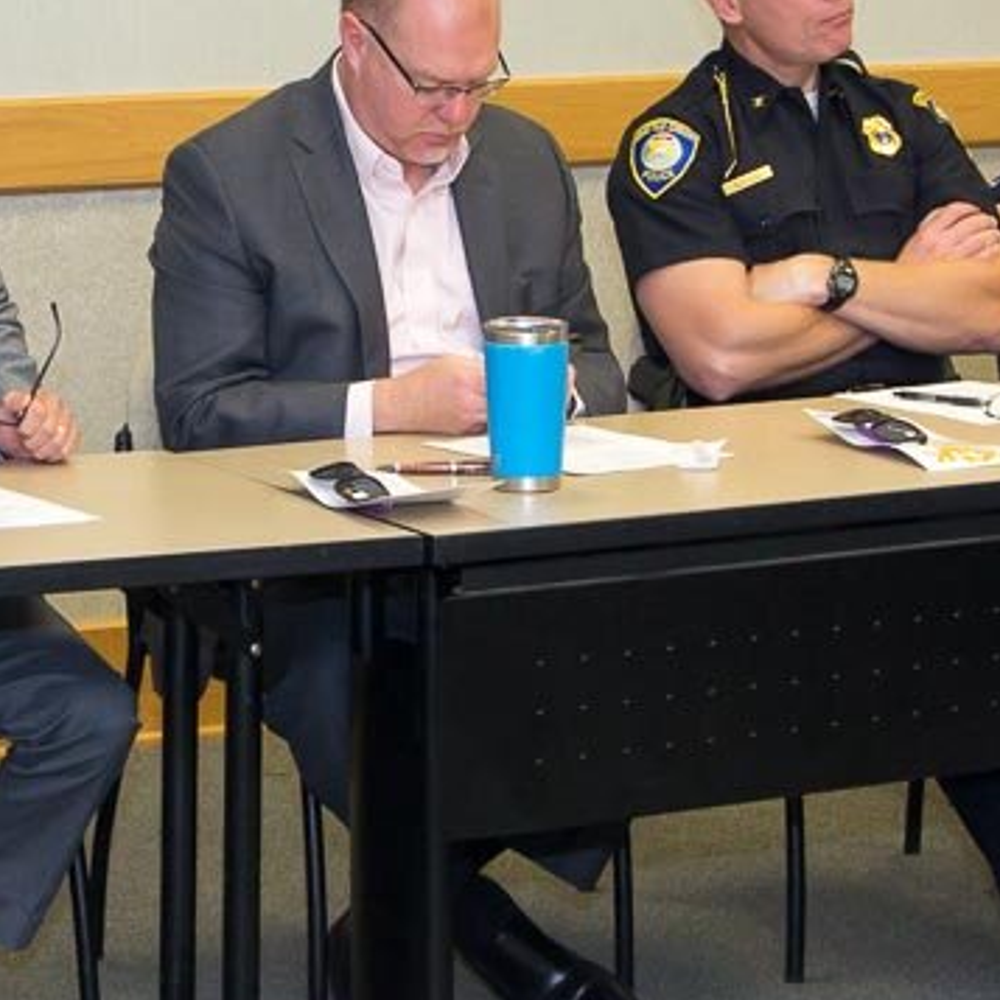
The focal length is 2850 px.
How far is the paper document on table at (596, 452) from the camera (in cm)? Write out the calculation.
Edges: (429, 442), (726, 453)
Physical size ≈ 31.5 cm
Size in pixels = √((726 - 429)² + (453 - 442)²) = 297 px
Depth = focal length × physical size / size in pixels = 2850 × 31.5 / 297 = 302.3 cm
